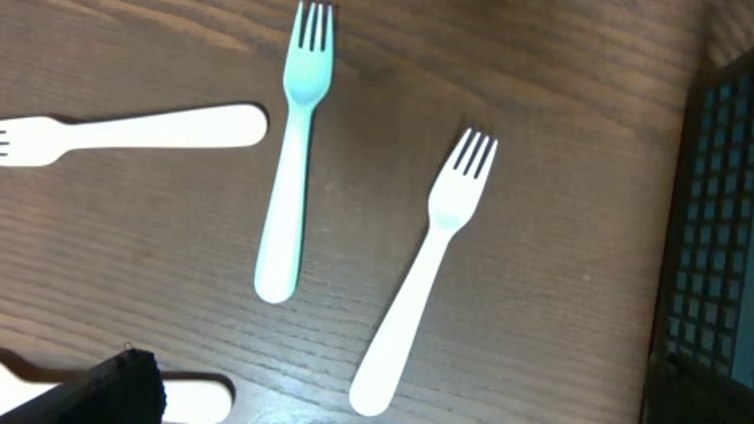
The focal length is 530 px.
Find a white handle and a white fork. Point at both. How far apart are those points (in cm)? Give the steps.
White handle: pixel (374, 384), depth ~ 28.0 cm
White fork: pixel (24, 142), depth ~ 27.8 cm
Gap in the image plane ~ 22.8 cm
Depth gap = 28.0 - 27.8 = 0.2 cm
Total distance = sqrt(gap in the image plane**2 + depth gap**2) = sqrt(22.8**2 + 0.2**2) = 22.8 cm
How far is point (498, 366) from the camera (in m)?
0.285
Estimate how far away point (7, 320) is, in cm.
27.4
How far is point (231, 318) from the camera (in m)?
0.280
